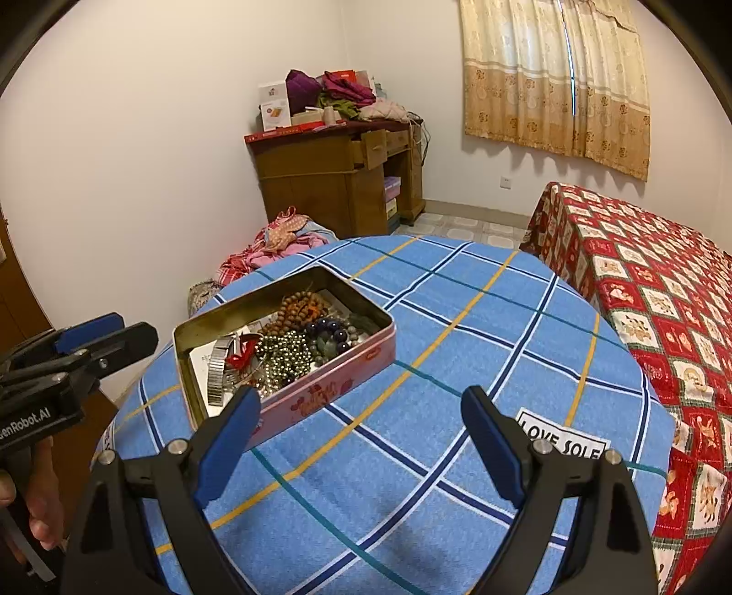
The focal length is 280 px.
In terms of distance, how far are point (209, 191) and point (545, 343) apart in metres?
1.349

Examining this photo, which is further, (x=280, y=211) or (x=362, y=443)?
(x=280, y=211)

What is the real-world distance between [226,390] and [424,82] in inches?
88.64

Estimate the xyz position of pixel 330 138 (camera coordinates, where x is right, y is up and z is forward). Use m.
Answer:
(-0.112, 0.735, 1.024)

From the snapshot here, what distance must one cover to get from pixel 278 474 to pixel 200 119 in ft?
4.462

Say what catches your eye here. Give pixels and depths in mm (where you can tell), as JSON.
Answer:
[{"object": "tin", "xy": [330, 389], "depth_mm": 231}, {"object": "red quilt", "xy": [664, 298]}]

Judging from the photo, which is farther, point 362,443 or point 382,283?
point 382,283

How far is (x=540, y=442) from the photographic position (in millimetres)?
66

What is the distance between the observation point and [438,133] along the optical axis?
5.718ft

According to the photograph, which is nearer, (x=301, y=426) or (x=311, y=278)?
(x=301, y=426)

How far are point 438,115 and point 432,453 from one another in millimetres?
2204

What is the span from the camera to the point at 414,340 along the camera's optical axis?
289 mm

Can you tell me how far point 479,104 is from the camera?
4.623 feet

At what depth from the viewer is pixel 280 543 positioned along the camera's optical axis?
137mm

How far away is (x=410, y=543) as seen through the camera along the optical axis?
136 mm

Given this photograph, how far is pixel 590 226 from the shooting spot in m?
0.529

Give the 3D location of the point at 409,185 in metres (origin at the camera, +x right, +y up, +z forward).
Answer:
(0.366, 0.882, 1.791)

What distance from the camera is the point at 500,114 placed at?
1.385m
